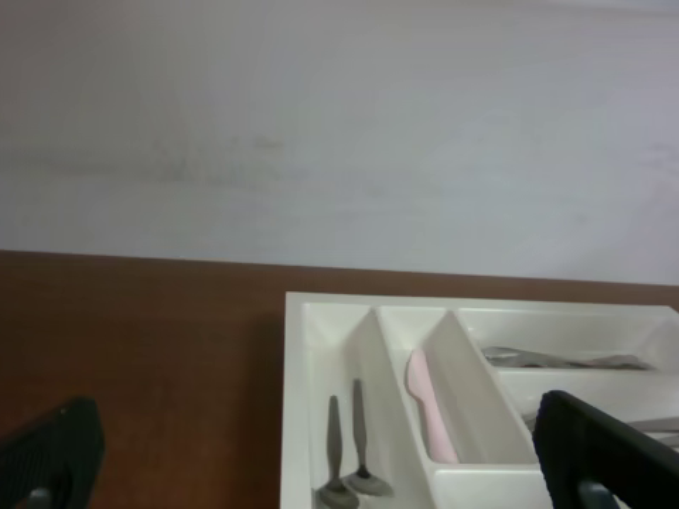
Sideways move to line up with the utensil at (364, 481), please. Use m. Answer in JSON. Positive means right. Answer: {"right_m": 0.030}
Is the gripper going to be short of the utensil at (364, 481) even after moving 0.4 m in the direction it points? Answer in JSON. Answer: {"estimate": false}
